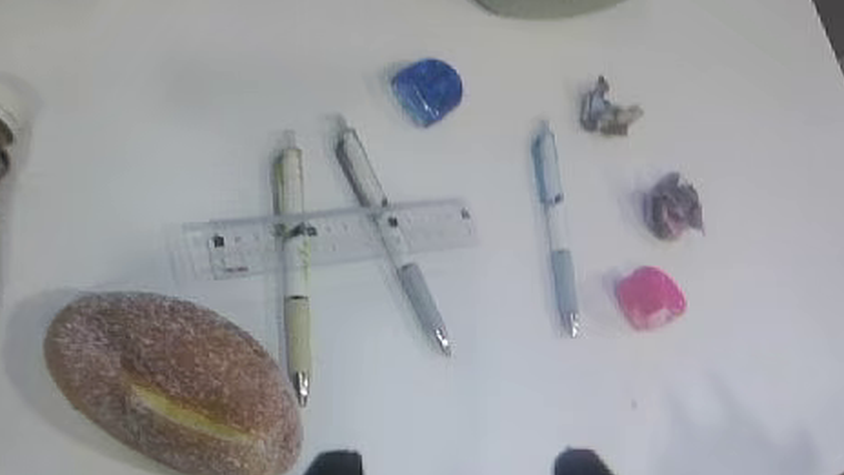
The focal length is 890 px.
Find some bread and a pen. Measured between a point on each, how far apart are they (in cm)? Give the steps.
Bread: pixel (157, 368), depth ≈ 35.1 cm
Pen: pixel (548, 181), depth ≈ 56.6 cm
Difference in the image plane ≈ 20.3 cm
Depth difference = 56.6 - 35.1 = 21.5 cm
Total distance = sqrt(difference in the image plane^2 + depth difference^2) = sqrt(20.3^2 + 21.5^2) = 29.6 cm
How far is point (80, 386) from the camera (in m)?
0.352
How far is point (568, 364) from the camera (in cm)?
54.3
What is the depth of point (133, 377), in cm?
35.2
